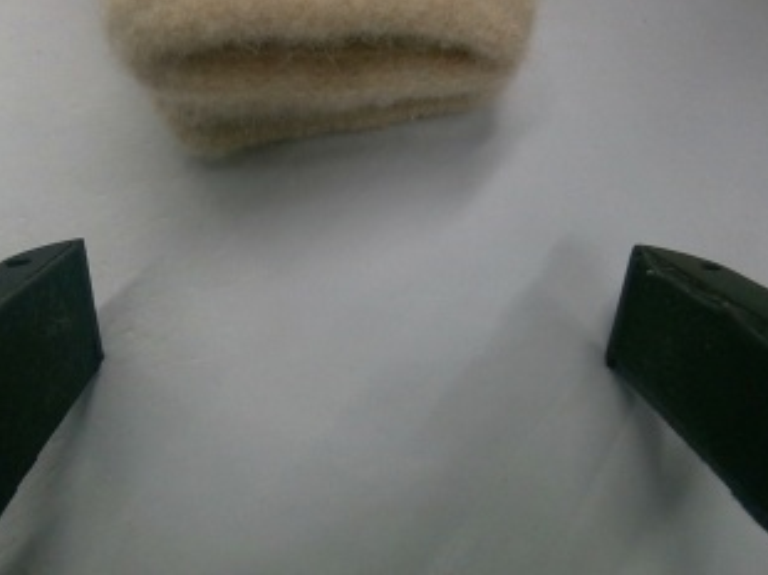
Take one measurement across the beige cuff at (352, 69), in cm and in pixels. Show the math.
Physical size ≈ 6.9 cm
Edge pixels: (132, 69), (514, 69)
Size in pixels = 514 - 132 = 382 px
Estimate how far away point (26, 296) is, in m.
0.070
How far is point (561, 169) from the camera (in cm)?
11.7
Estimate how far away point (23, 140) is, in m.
0.116
